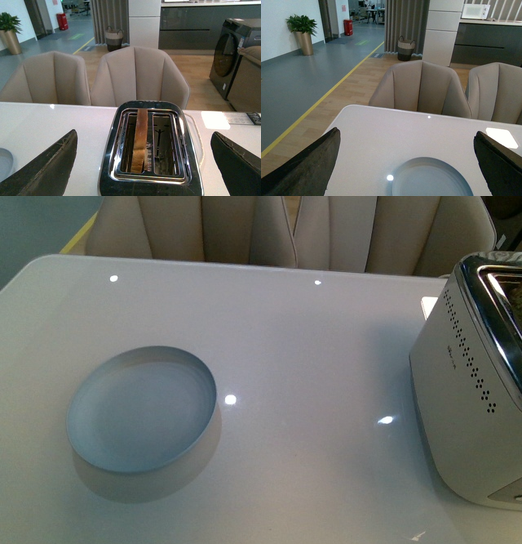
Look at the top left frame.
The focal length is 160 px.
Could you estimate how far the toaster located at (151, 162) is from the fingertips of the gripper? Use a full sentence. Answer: The straight-line distance between the gripper tips and the toaster located at (151, 162) is 16.9 cm.
